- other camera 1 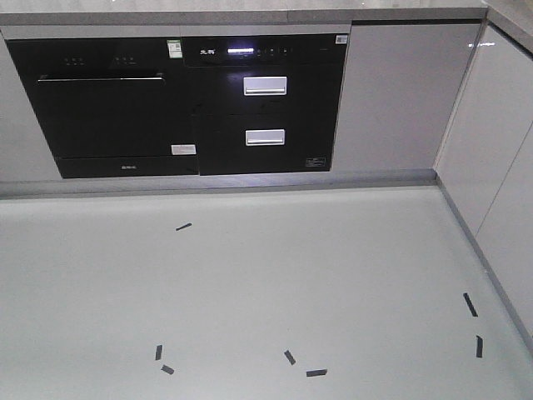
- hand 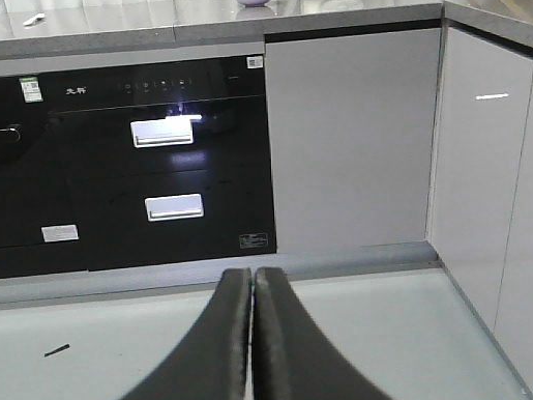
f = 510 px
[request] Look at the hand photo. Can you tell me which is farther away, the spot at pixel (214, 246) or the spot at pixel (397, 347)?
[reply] My answer is the spot at pixel (214, 246).
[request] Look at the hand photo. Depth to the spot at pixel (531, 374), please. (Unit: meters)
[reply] 1.10m, roughly.
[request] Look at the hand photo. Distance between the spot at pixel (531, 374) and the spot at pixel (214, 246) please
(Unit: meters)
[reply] Roughly 0.90m in a straight line.
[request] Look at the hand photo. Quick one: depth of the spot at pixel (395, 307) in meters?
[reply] Estimated at 1.54m.
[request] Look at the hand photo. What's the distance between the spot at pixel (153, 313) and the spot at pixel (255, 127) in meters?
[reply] Around 0.65m.
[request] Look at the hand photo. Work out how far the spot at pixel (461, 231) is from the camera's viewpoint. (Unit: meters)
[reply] Its depth is about 1.37m.
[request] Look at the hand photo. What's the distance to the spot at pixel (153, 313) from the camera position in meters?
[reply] Looks like 1.59m.
